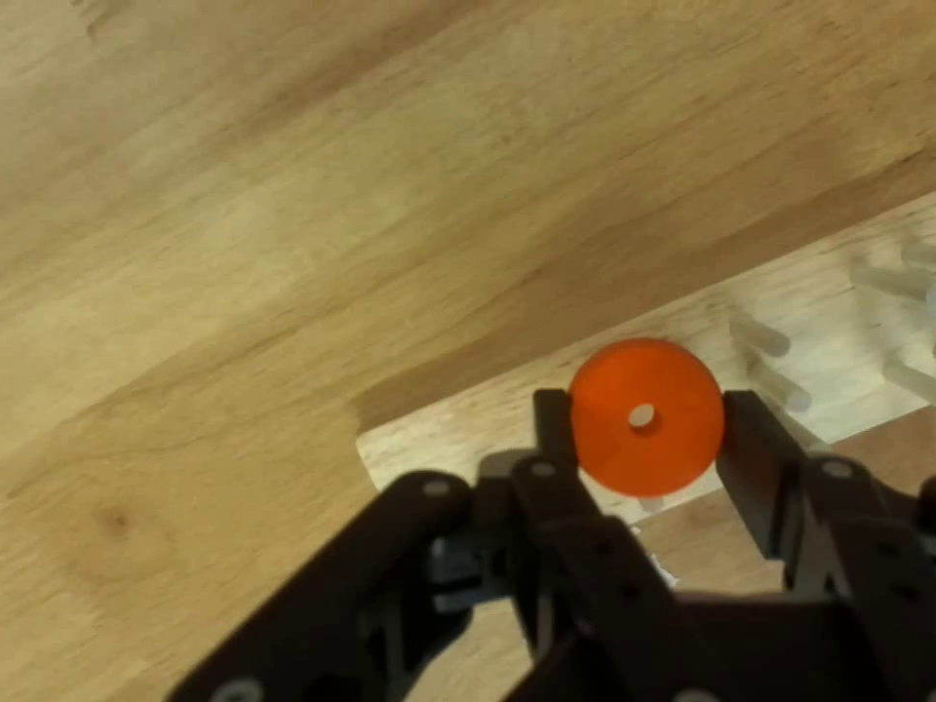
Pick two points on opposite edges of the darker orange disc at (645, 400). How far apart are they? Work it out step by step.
Real size ~ 3.6 cm
Opposite edges: (642, 340), (652, 496)
Apparent size = sqrt((652 - 642)**2 + (496 - 340)**2) = 156 px
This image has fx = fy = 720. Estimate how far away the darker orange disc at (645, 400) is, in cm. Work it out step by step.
Distance from the camera = focal length * real size / apparent size = 720 * 3.6 / 156 = 16.6 cm
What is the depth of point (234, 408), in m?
0.20
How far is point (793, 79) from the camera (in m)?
0.18
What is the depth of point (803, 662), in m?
0.09
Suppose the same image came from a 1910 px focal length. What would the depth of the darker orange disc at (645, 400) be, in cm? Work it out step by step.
Distance from the camera = focal length * real size / apparent size = 1910 * 3.6 / 156 = 44.1 cm
